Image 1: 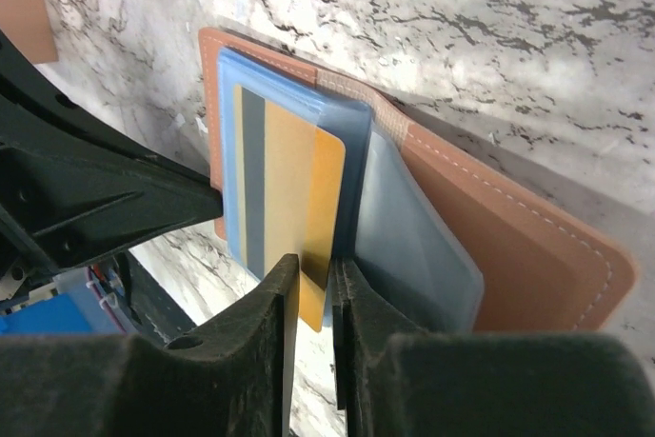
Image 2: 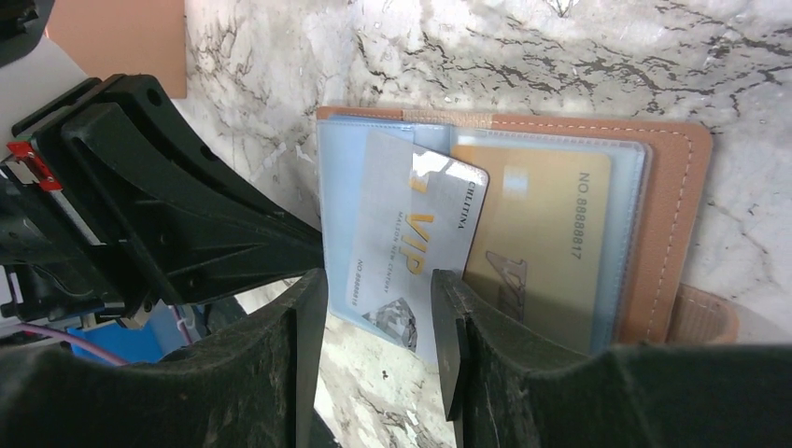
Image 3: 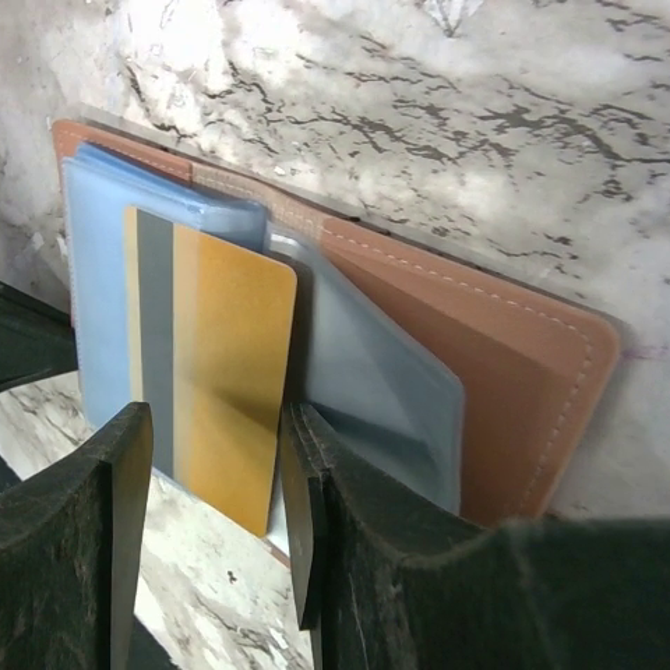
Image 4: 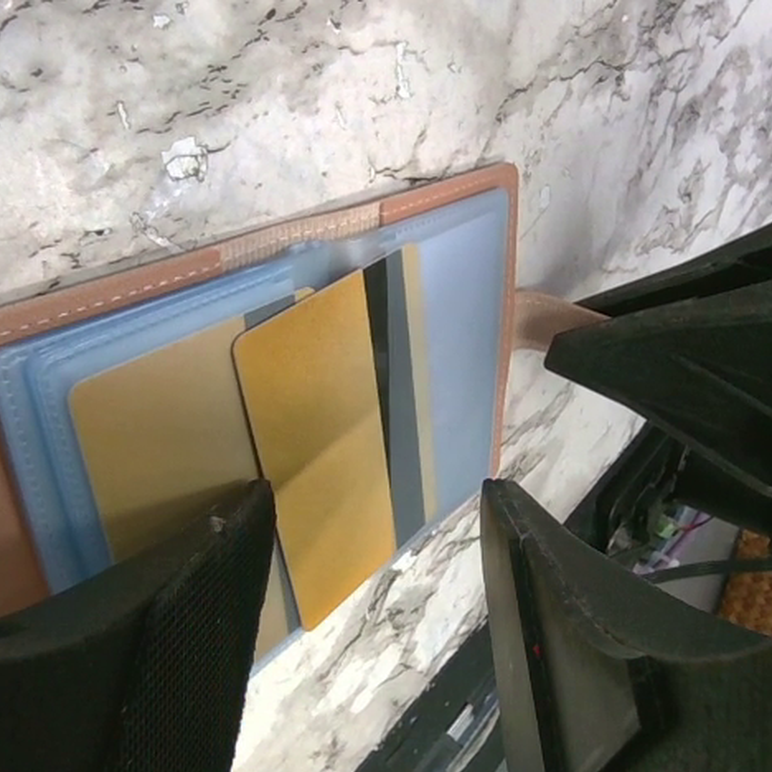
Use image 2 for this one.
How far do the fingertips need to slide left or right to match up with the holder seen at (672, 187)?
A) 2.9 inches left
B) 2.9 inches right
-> B)
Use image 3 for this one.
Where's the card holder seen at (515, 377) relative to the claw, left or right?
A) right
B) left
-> A)
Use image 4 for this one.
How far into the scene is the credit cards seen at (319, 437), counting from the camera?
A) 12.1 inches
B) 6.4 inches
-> B)
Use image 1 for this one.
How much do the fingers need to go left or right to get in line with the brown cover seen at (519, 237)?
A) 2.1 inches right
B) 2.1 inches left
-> A)
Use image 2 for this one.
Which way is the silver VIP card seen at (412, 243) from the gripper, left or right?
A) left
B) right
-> B)
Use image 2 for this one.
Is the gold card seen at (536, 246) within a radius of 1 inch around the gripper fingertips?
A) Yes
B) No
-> B)
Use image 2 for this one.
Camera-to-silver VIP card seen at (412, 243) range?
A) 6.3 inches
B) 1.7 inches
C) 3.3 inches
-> A)
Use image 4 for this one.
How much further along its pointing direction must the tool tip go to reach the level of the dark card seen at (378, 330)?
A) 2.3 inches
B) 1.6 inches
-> B)
